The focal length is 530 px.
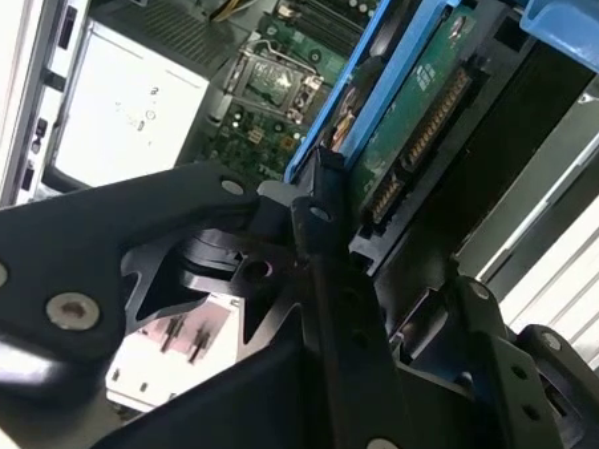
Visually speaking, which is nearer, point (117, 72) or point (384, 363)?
point (384, 363)

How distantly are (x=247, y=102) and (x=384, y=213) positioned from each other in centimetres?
37.6

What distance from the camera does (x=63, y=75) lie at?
34.0 centimetres

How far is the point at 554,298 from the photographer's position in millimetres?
593

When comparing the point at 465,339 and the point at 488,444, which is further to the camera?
the point at 465,339

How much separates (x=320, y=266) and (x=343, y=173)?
0.179 ft

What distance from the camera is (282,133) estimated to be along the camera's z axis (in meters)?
0.503

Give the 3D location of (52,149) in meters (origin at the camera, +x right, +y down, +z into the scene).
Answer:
(-0.169, -0.052, 0.374)

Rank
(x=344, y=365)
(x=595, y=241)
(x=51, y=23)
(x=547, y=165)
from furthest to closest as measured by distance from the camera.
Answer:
(x=595, y=241) → (x=547, y=165) → (x=51, y=23) → (x=344, y=365)

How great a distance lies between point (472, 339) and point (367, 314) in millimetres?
28

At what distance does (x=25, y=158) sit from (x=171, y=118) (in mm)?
106

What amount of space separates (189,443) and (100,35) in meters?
0.324

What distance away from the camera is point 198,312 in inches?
25.29

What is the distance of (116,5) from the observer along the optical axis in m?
0.367

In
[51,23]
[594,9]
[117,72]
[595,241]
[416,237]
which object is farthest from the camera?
[595,241]

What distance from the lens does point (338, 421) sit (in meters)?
0.067

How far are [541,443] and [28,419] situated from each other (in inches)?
2.82

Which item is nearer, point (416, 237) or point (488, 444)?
point (488, 444)

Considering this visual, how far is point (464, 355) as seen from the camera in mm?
107

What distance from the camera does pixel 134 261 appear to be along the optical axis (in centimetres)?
9.3

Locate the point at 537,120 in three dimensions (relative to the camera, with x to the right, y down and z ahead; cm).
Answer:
(5.1, -2.3, 11.0)

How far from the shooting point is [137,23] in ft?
1.182

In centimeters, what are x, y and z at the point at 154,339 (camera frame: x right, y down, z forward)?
(-18.2, 14.6, 67.8)
